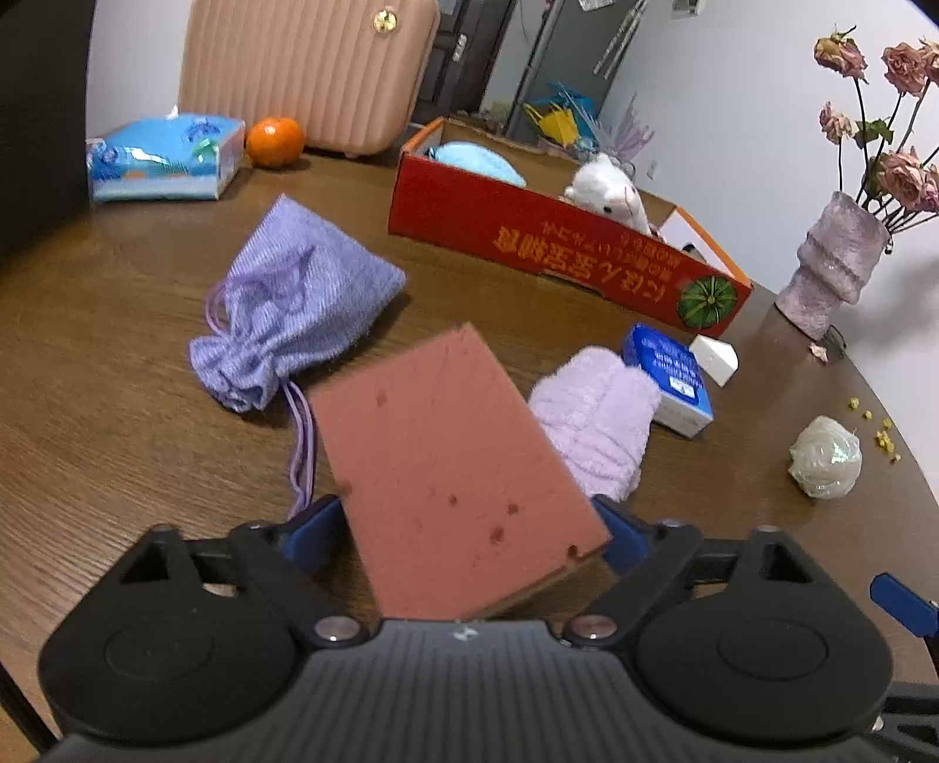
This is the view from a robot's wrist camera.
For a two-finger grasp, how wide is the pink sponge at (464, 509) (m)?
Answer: 0.066m
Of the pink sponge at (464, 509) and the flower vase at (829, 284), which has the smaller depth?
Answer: The pink sponge
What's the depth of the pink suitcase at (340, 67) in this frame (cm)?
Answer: 36.7cm
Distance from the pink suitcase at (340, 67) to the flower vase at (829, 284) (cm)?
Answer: 73.0cm
